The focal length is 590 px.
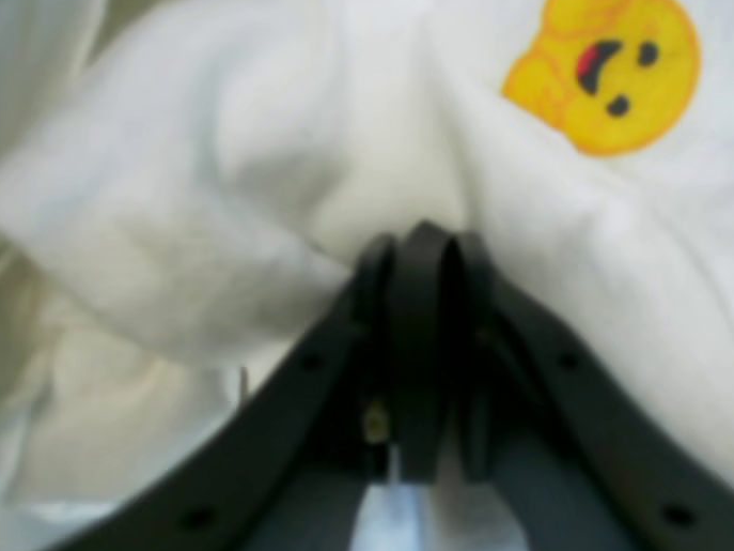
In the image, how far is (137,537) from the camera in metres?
0.057

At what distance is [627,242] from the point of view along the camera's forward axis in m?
0.106

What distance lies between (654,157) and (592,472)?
0.237 ft

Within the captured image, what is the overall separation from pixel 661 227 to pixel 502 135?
1.40 inches

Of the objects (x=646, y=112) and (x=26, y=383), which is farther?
(x=26, y=383)

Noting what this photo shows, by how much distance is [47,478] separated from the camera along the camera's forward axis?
0.146m

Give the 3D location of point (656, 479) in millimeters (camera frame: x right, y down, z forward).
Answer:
(31, 22, 59)

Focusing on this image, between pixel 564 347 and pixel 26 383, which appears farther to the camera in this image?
pixel 26 383

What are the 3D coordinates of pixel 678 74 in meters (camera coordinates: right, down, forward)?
(0.059, -0.038, 0.106)

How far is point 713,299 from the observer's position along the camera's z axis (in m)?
0.104

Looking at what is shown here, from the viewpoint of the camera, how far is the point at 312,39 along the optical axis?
4.89 inches

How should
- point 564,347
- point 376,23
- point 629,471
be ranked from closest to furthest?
point 629,471 → point 564,347 → point 376,23

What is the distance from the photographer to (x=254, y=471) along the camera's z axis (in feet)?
0.216

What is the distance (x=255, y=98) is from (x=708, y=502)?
0.356 feet

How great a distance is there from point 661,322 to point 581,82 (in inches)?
1.94

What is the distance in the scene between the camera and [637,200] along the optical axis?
108 millimetres

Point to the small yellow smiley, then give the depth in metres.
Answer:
(607,55), 0.111 metres

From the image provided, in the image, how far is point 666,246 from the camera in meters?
0.106
